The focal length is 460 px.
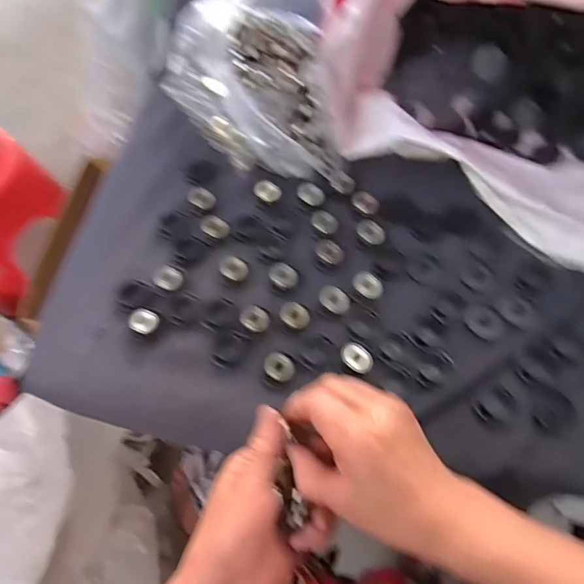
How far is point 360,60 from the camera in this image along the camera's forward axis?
44.6 centimetres

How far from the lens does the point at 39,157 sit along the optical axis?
1.305 m

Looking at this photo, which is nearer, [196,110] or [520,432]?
[520,432]

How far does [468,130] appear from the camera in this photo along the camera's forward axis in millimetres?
503

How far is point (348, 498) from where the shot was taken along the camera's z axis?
0.887 feet

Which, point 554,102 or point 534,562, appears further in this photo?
point 554,102

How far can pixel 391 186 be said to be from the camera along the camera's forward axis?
48.9cm

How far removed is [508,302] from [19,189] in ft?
2.776

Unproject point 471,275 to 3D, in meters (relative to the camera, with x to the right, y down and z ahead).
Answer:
(0.170, -0.016, 0.436)

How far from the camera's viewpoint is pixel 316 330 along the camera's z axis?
41.9cm

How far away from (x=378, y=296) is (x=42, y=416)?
414 mm

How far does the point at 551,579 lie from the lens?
0.249 metres

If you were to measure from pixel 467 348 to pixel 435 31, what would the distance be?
1.323ft

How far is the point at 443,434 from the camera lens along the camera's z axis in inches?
14.98

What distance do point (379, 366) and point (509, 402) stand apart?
108 millimetres

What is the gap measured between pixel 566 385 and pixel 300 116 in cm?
36.8

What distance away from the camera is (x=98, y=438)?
0.557 m

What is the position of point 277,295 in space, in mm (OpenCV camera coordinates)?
(-14, 4, 450)

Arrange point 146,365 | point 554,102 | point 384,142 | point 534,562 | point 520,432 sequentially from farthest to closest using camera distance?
point 554,102, point 384,142, point 146,365, point 520,432, point 534,562

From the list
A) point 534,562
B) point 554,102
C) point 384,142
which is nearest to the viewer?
point 534,562

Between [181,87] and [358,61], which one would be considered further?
[181,87]

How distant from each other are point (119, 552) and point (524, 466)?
0.515 metres

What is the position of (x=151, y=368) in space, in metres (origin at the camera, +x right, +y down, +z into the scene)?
(-0.125, 0.068, 0.409)
